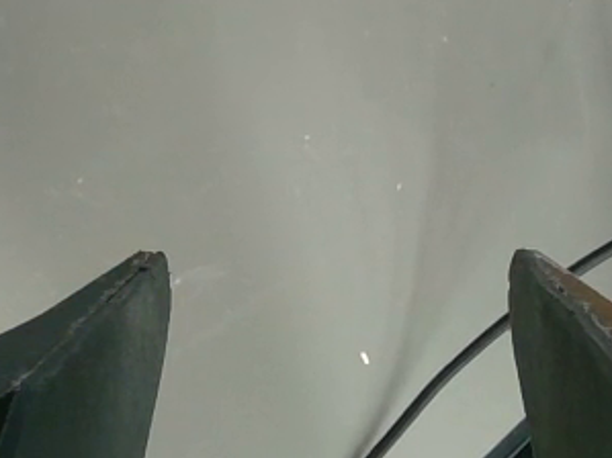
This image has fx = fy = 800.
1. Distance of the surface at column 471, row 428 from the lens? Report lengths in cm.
approximately 48.6 centimeters
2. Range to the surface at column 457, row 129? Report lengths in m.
approximately 0.427 meters
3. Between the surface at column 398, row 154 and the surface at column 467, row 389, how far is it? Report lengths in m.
approximately 0.158 meters
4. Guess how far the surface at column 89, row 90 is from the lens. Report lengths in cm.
approximately 29.9 centimeters
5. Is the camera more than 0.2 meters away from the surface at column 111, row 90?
yes
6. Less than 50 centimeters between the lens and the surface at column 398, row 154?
yes
